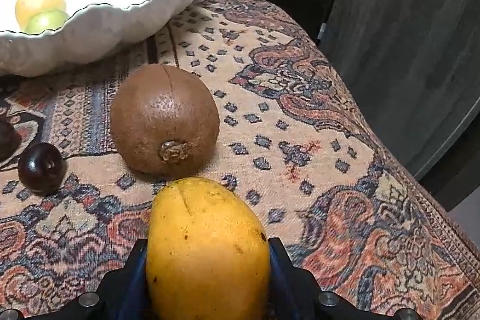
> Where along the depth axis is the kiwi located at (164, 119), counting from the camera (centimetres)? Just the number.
12.4
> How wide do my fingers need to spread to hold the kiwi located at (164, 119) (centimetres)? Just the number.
5.5
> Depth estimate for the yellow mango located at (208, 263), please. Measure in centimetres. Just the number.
9.1
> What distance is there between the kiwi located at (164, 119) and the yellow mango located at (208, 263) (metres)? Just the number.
0.066
